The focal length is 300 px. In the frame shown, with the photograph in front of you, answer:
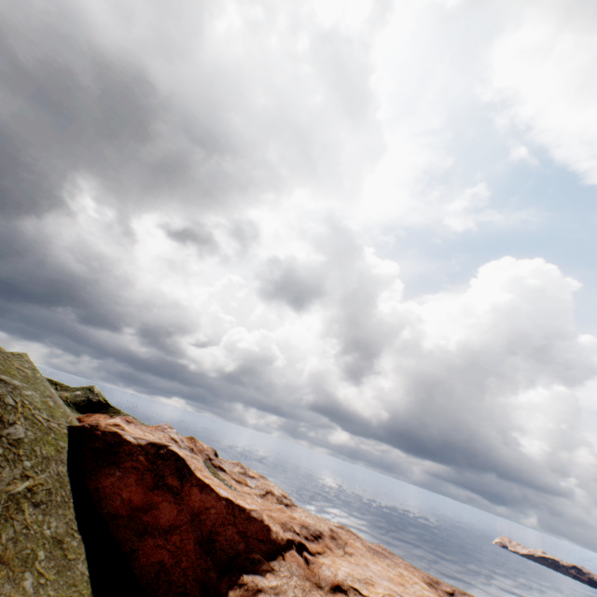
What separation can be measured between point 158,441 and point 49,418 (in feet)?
31.6

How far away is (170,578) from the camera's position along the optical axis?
23.9 meters

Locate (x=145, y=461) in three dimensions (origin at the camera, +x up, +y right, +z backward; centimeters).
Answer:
(-1572, -1482, -2883)

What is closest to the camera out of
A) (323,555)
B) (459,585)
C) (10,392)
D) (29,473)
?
(29,473)

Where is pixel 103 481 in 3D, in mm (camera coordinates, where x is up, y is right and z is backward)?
(-16263, -17339, -26484)

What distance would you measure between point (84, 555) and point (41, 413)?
12207mm

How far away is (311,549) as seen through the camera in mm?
34969

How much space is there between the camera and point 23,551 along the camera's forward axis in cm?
1838

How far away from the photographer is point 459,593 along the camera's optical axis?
4462 centimetres

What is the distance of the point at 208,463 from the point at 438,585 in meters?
39.4

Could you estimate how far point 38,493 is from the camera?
21516 mm

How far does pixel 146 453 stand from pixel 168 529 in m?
6.82

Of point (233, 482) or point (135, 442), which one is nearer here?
point (135, 442)

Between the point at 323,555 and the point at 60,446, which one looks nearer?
the point at 60,446

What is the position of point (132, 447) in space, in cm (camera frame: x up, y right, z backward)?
(-1453, -1617, -2916)

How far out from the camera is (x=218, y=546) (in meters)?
27.9

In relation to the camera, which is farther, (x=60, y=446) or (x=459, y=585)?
(x=459, y=585)

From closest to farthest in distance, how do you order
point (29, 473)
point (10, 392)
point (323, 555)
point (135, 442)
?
point (29, 473) < point (10, 392) < point (135, 442) < point (323, 555)

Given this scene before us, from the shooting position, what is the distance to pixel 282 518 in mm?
36312

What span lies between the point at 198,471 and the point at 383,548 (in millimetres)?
37022

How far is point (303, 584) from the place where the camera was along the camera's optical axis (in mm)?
29703

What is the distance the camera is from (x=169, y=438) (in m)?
38.7

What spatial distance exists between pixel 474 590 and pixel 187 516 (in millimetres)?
87844
